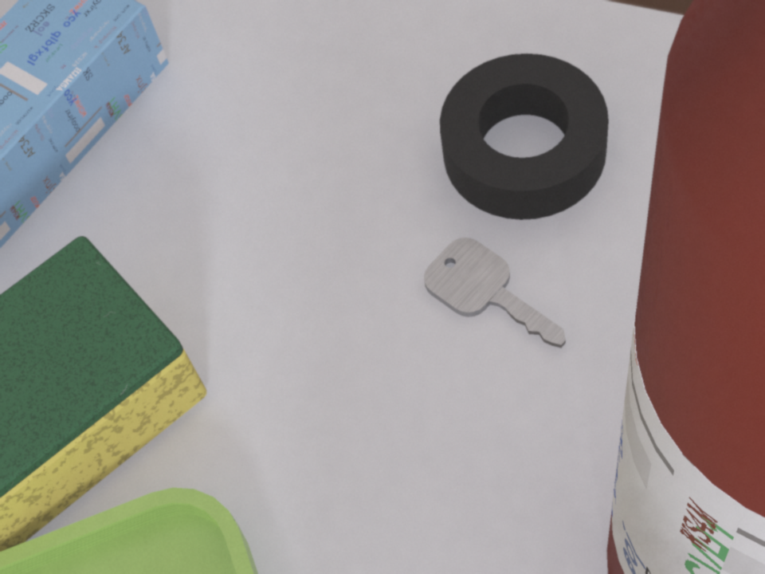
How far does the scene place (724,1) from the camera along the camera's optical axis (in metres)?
0.192

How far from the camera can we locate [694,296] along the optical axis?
208 mm

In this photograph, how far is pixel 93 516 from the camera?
0.414 metres

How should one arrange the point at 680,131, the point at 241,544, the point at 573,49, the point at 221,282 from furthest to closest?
the point at 573,49
the point at 221,282
the point at 241,544
the point at 680,131

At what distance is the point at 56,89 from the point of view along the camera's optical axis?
472 mm

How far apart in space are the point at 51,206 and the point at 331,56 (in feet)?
0.401

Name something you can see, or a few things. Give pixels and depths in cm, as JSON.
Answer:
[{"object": "key", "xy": [483, 288], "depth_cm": 44.9}]

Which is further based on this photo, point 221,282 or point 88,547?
point 221,282

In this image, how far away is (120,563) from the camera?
0.417m

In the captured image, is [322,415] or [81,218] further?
[81,218]

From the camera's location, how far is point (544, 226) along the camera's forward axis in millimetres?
463

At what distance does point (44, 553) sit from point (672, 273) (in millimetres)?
265

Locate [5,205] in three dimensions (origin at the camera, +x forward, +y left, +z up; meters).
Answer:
(0.474, 0.137, 0.030)

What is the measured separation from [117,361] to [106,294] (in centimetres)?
2.5

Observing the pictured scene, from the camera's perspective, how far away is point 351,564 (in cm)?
41.1

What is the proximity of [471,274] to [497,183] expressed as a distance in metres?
0.033

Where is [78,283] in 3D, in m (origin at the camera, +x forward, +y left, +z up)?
(0.426, 0.099, 0.001)

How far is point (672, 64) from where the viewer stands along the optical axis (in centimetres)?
20.2
